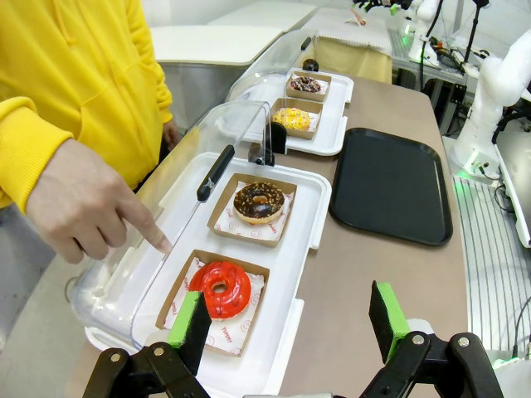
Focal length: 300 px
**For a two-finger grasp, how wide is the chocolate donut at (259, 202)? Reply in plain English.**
It's about 9.3 centimetres across.

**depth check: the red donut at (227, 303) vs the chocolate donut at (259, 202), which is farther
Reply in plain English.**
The chocolate donut is deeper.

